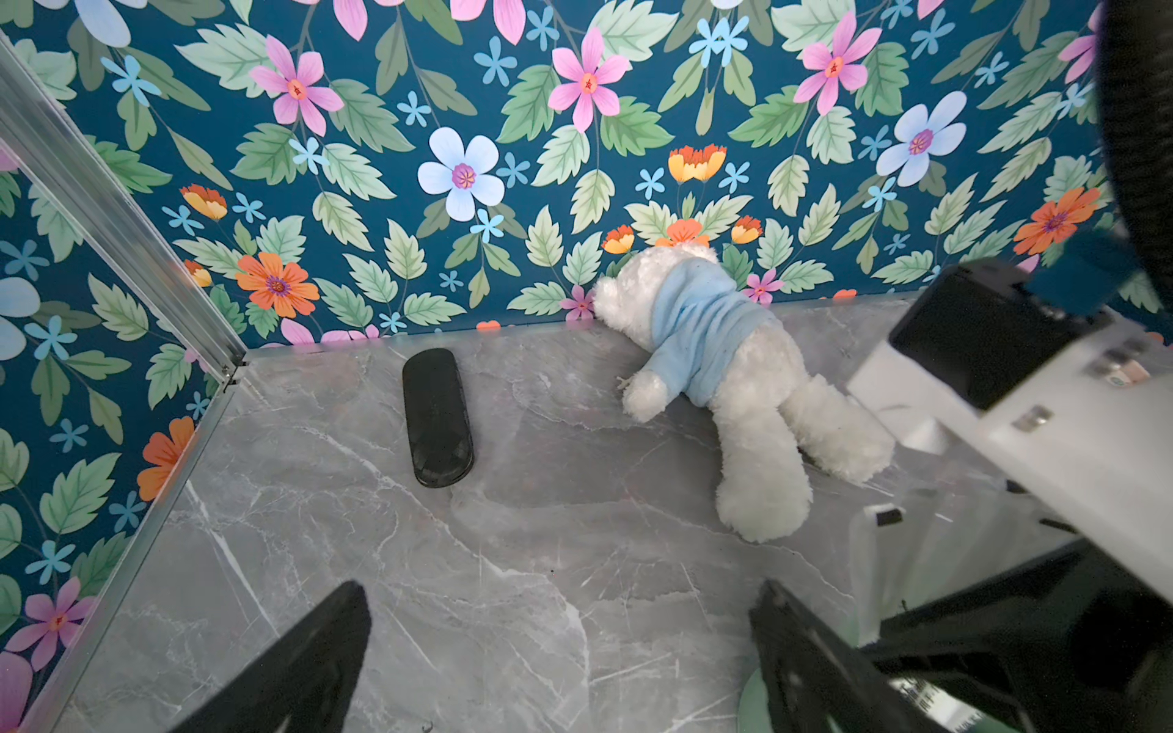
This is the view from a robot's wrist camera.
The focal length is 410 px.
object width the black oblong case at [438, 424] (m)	0.060
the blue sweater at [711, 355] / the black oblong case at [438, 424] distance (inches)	10.6
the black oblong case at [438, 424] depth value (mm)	405
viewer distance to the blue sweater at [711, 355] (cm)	37.7
